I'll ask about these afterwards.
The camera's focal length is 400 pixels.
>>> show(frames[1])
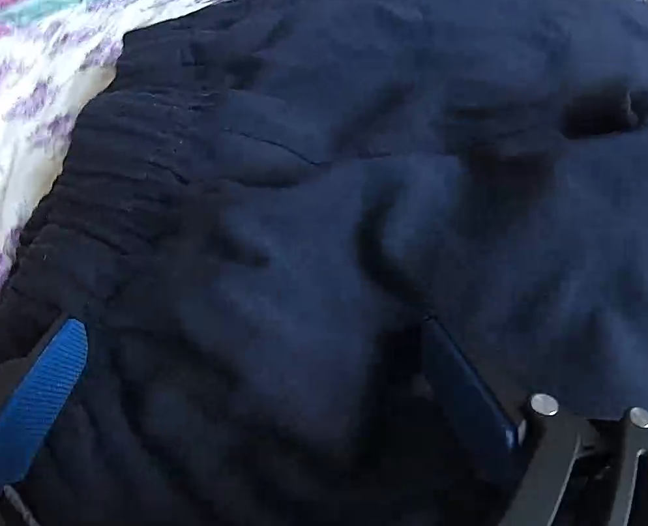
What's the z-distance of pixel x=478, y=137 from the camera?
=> 15.5 cm
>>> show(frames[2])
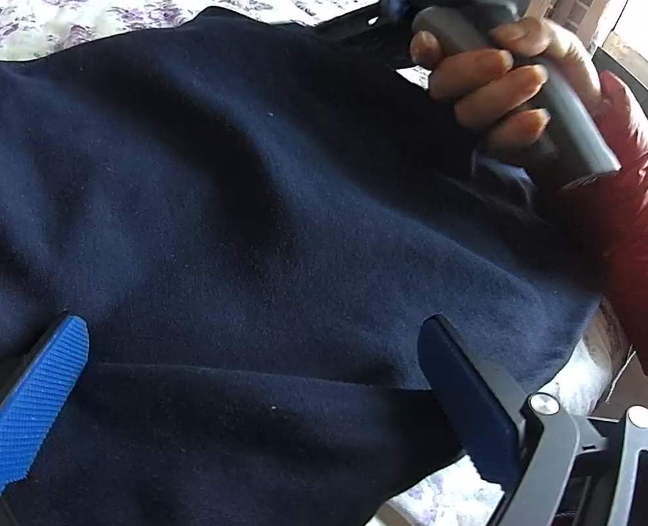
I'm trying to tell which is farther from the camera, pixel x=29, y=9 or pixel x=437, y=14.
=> Pixel x=29, y=9
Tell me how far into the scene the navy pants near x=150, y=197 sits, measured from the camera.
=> 11.6 cm
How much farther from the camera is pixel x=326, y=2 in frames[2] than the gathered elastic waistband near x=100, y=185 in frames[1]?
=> 31.7 cm
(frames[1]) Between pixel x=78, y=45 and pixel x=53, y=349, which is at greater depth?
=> Pixel x=78, y=45
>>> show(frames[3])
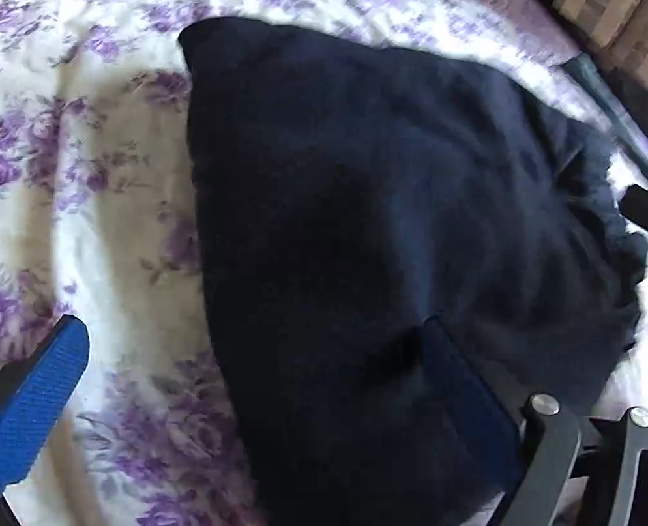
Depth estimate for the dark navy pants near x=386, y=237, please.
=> 12.3 cm
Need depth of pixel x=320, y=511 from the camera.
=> 9.3 cm
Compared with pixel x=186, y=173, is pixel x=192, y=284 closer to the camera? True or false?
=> True
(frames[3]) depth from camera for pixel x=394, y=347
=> 11.3 cm
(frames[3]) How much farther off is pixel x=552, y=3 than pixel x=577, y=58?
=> 13.0 cm
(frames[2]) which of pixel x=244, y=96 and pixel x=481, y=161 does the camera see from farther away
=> Pixel x=481, y=161
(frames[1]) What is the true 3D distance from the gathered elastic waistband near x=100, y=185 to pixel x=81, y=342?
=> 5.6 cm
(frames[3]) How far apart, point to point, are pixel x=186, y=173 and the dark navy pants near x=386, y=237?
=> 9.5 cm
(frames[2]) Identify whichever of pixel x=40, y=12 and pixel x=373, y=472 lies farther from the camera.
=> Pixel x=40, y=12
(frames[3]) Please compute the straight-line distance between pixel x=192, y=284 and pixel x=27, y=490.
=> 9.5 cm
